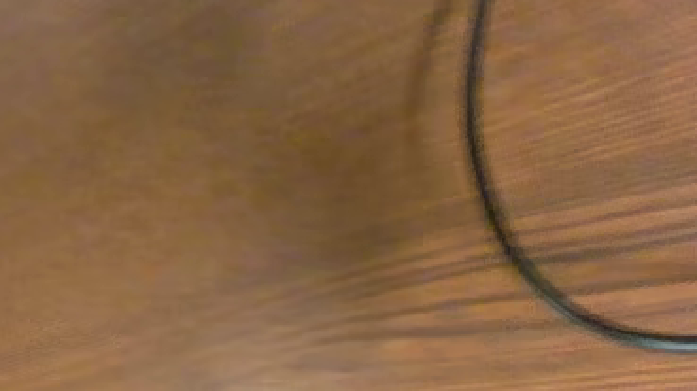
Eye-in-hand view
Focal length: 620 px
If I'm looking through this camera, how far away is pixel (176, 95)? 29.4 cm.
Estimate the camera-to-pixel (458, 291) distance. 22.4 cm.
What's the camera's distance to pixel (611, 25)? 20.4 cm.
